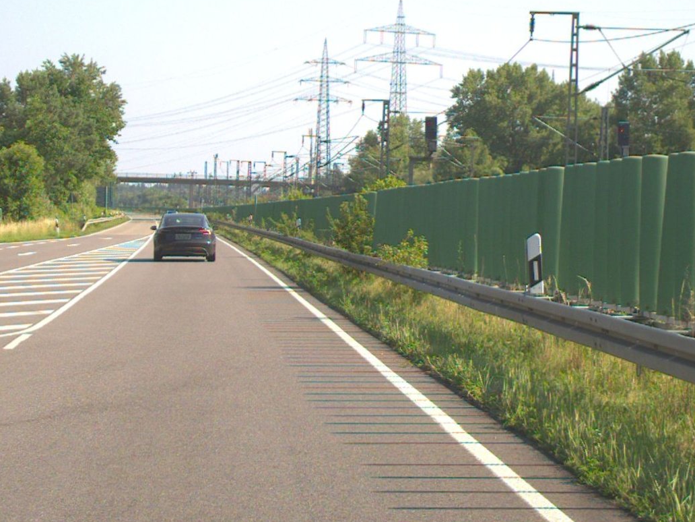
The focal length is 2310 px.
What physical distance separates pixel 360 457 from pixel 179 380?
20.5 ft

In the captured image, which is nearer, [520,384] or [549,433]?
[549,433]

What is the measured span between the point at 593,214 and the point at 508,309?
373 cm

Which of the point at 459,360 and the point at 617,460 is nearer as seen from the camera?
the point at 617,460

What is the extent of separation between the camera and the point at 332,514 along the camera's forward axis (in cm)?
1176

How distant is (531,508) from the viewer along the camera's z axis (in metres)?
11.9

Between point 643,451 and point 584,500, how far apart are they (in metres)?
1.08

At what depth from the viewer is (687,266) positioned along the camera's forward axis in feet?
56.1

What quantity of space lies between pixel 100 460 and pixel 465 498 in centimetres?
271

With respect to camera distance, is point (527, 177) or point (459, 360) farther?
point (527, 177)

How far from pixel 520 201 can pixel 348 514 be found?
1483 centimetres

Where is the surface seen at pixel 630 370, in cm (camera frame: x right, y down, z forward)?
(226, 87, 1862)

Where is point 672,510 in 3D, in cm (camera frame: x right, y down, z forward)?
(161, 123, 1157)

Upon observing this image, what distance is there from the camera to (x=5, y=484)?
41.7 feet

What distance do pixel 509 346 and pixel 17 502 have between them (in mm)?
11554

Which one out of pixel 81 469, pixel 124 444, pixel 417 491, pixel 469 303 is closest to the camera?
pixel 417 491

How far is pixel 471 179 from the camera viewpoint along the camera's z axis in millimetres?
31148

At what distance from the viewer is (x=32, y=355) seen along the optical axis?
2345cm

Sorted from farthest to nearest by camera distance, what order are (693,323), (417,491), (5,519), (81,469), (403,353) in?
(403,353), (693,323), (81,469), (417,491), (5,519)

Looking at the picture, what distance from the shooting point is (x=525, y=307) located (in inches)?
927

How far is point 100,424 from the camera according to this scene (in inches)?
638

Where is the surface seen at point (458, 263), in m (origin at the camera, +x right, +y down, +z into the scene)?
(1.56, 0.03, 32.53)

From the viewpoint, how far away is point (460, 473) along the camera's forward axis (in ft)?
44.3
